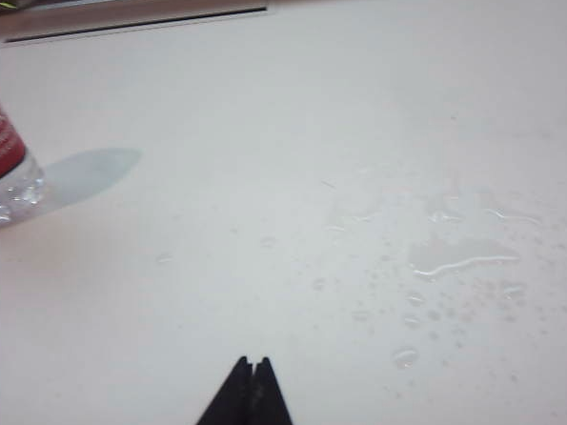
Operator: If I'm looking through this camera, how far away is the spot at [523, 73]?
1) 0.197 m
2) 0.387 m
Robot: 2
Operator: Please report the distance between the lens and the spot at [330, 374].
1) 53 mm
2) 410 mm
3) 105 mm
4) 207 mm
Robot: 4
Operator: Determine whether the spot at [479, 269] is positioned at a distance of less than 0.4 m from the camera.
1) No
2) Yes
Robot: 2
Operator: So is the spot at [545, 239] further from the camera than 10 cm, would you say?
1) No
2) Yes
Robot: 2
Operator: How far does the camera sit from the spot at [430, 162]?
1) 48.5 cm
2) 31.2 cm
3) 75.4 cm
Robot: 2
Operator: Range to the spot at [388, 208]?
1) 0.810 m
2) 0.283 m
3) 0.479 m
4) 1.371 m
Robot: 2
